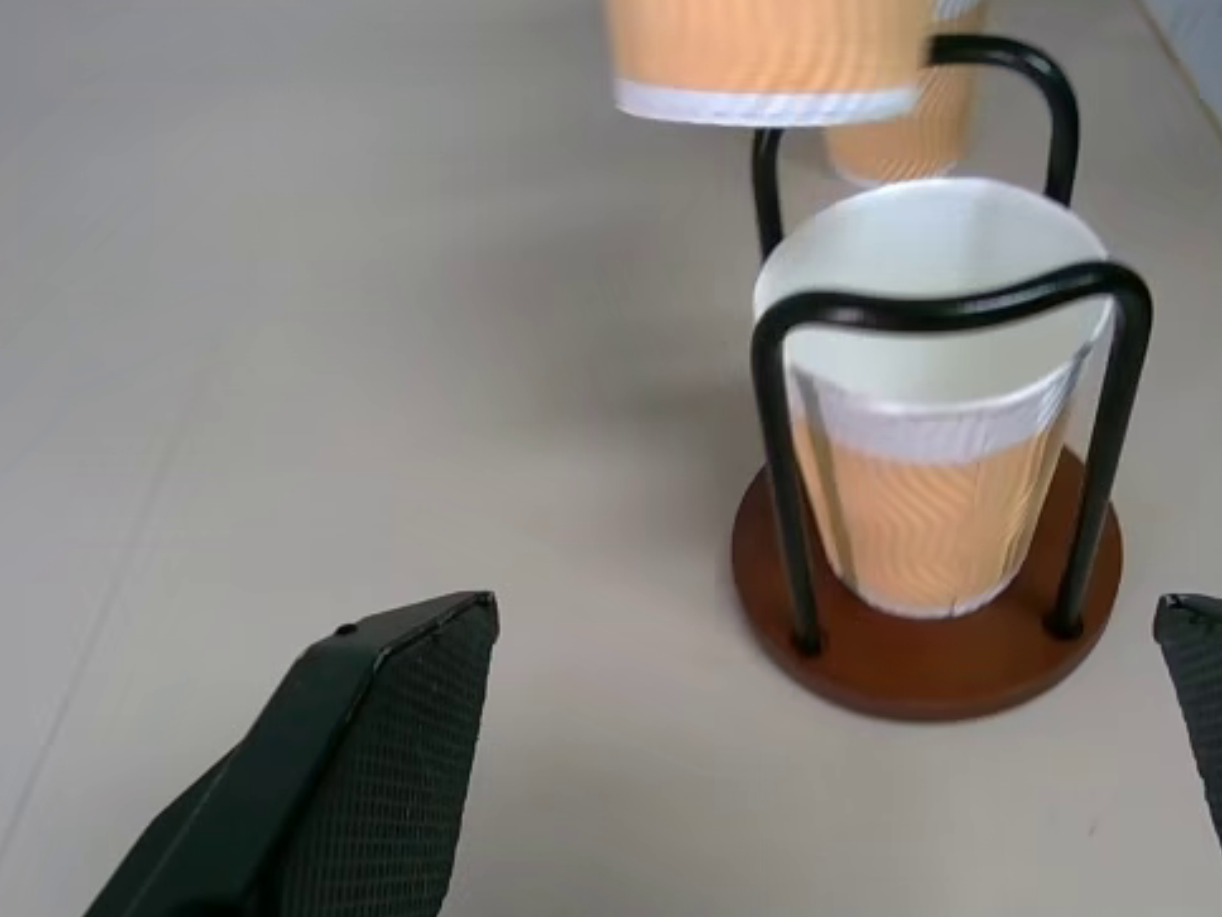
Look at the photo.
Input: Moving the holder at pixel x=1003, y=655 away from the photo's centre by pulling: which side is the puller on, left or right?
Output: right
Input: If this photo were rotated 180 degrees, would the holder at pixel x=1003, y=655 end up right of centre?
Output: no
